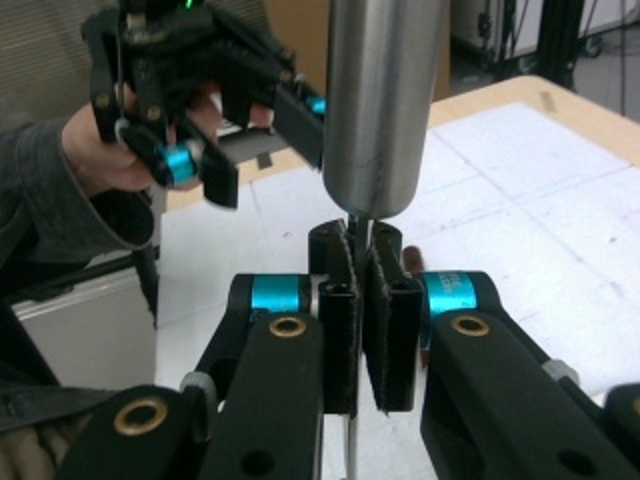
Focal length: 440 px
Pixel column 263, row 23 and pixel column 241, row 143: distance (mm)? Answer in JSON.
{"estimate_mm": 813}
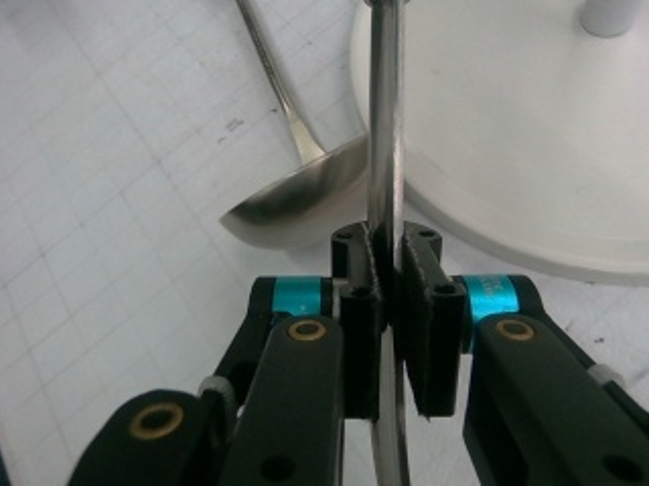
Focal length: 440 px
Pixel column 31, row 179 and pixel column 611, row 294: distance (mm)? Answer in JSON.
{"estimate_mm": 272}
